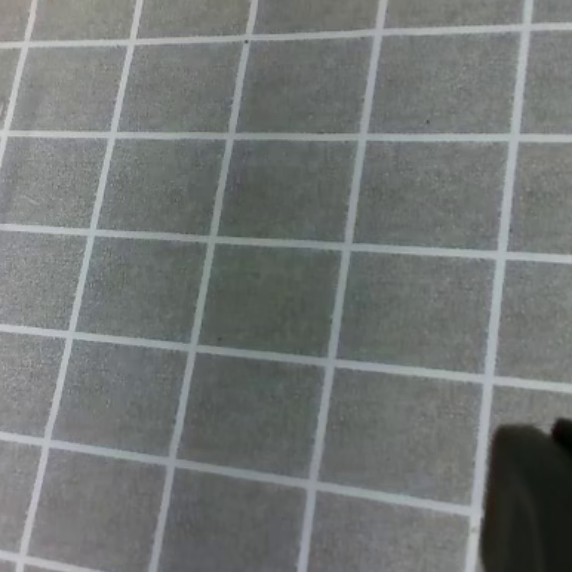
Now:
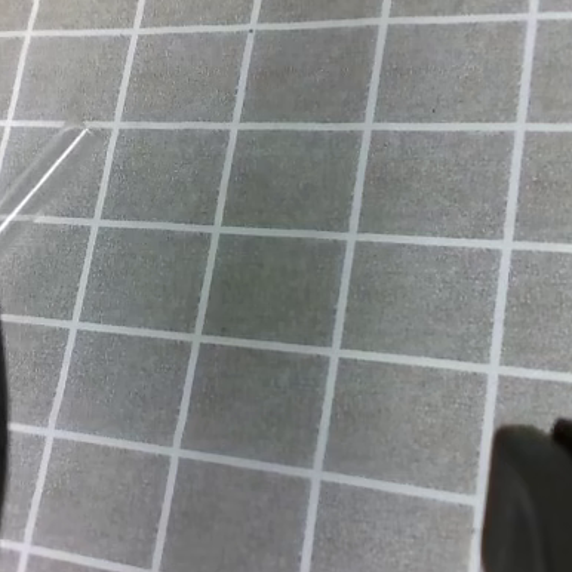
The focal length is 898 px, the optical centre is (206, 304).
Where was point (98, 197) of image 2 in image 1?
[94, 207]
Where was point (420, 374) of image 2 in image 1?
[415, 384]
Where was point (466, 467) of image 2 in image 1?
[461, 477]
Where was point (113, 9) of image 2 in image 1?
[109, 20]
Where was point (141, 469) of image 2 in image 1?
[137, 479]
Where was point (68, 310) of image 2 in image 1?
[65, 320]
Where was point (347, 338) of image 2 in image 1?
[342, 348]
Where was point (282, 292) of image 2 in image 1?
[277, 302]
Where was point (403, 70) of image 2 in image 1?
[398, 81]
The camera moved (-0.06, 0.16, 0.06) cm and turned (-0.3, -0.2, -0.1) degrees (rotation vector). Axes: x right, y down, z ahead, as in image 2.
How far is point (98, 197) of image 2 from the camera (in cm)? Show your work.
Match in image 1: (94, 207)
Lens distortion: small
Without the rotation = (94, 207) rotated by (0.3, 0.2, 0.1) degrees = (97, 202)
Disparity in y = 202 − 197 = 5 px, too small to triangulate
Estimated depth ≈ 32.7 cm
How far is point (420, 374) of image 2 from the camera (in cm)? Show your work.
Match in image 1: (415, 384)
Lens distortion: small
Without the rotation = (415, 384) rotated by (0.3, 0.2, 0.1) degrees = (418, 380)
Disparity in y = 380 − 374 = 6 px, too small to triangulate
Estimated depth ≈ 27.2 cm
